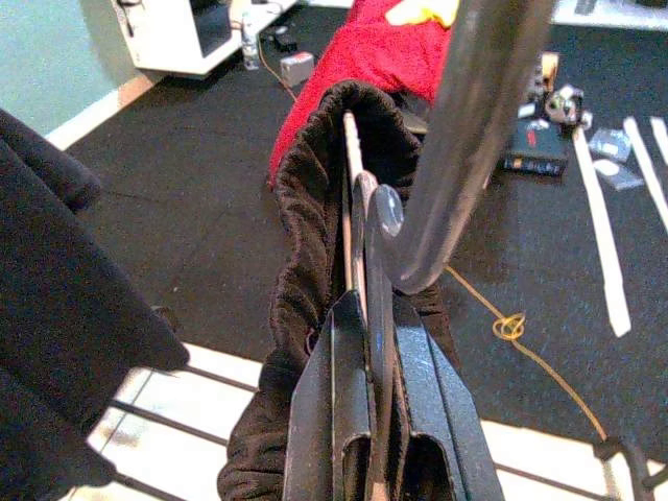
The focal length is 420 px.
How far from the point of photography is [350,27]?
3.777ft

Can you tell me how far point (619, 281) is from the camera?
1.10 metres

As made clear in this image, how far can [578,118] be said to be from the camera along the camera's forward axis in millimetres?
1618

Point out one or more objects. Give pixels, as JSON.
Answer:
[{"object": "grey hanger", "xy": [360, 223]}]

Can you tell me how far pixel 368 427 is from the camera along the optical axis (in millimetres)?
66

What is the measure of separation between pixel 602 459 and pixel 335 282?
94.9cm

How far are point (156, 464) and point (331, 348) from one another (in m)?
0.93

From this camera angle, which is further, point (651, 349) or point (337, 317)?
point (651, 349)

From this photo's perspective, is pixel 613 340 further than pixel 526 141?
No

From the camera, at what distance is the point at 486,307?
105.2cm

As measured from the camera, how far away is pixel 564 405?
0.88 metres

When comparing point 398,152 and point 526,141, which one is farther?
point 526,141

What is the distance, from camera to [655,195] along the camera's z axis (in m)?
1.35

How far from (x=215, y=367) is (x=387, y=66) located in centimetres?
84.3

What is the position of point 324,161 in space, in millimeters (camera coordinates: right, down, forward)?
(-3, -28, 138)

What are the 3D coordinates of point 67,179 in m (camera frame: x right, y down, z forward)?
(-0.311, -0.079, 0.498)

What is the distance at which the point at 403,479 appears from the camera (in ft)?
0.23

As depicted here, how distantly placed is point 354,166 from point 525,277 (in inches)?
44.16
